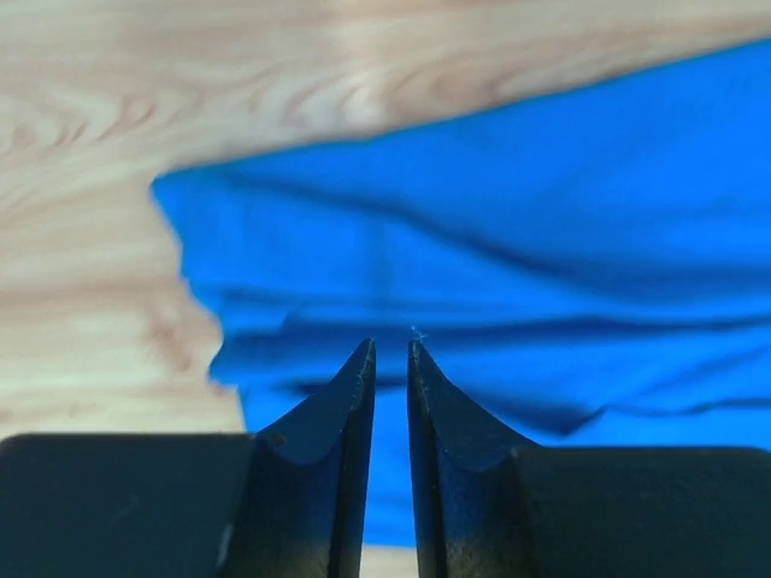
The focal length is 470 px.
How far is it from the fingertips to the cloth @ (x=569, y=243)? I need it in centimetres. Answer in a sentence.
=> That's about 8.6 cm.
